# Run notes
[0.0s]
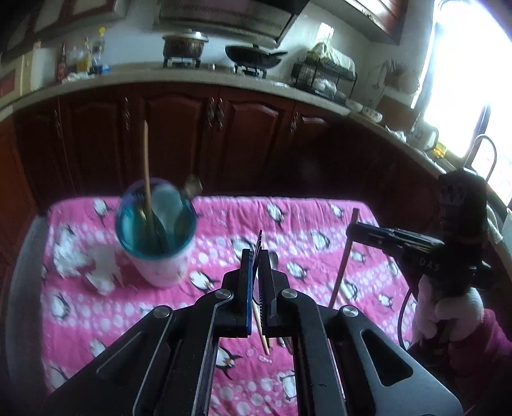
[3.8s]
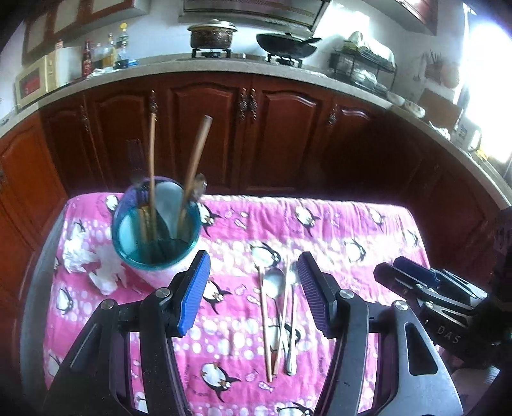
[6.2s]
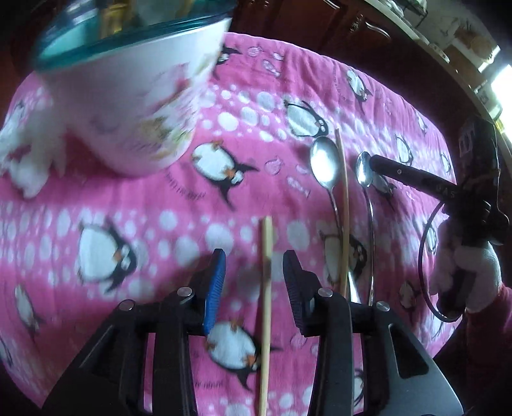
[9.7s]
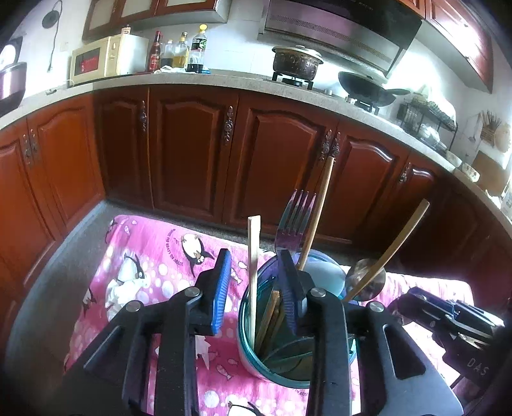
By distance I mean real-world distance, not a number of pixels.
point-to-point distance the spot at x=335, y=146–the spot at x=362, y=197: 0.30 meters
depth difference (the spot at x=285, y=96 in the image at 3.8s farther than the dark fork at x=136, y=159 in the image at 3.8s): 0.55 meters
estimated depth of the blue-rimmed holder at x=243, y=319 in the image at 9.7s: 0.14 meters
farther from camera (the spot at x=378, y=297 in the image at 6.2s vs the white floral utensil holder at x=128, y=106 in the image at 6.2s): The spot at x=378, y=297 in the image at 6.2s
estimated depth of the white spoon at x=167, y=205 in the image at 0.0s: 0.29 meters
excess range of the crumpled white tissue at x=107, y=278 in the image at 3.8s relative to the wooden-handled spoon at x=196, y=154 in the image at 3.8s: 0.03 meters
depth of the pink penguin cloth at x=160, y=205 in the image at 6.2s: 0.13 meters
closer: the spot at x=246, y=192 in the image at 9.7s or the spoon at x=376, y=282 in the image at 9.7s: The spoon at x=376, y=282 in the image at 9.7s
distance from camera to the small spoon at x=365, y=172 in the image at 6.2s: 0.19 meters
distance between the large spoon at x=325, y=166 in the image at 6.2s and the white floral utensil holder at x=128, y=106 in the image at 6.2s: 0.17 meters
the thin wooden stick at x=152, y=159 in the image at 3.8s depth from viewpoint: 0.23 meters
